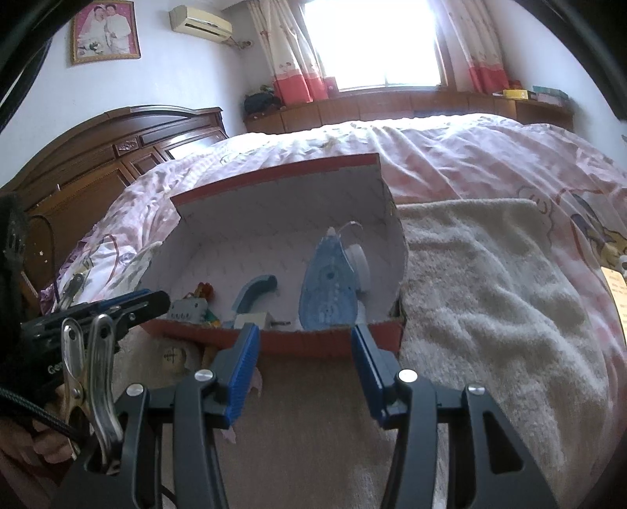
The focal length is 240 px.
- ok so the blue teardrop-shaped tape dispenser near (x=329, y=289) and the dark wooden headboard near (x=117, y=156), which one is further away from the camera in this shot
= dark wooden headboard
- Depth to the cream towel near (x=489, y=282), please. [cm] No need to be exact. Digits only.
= 17
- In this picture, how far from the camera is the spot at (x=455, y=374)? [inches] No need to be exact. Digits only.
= 5
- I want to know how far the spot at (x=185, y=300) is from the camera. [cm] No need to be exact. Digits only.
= 24
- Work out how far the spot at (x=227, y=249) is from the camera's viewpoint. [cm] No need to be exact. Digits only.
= 31
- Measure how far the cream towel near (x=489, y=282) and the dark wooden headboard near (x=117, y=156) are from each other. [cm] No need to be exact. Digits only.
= 147
